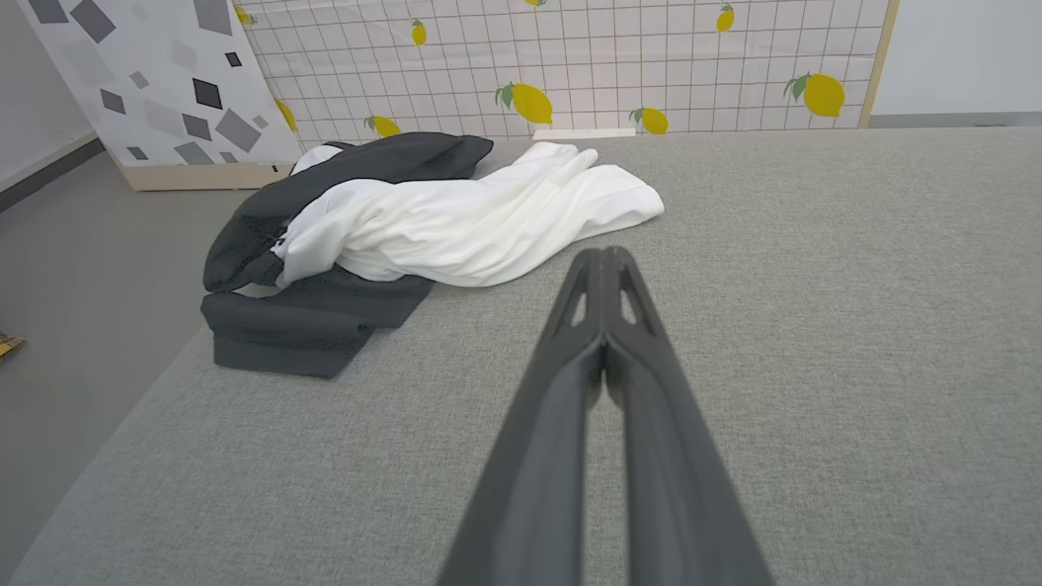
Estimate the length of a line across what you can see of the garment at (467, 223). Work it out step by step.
Physical span ≈ 25.3 cm
Edges: (281, 261), (649, 186)
Span in pixels = √((649 - 281)² + (261 - 186)²) = 376 px
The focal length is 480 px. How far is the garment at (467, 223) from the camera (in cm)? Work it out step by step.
Depth = focal length × physical span / span in pixels = 480 × 25.3 / 376 = 32.3 cm
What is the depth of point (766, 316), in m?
0.28
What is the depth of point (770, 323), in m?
0.27
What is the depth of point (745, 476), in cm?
21.5
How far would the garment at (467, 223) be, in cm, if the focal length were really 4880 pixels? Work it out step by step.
Depth = focal length × physical span / span in pixels = 4880 × 25.3 / 376 = 328.4 cm
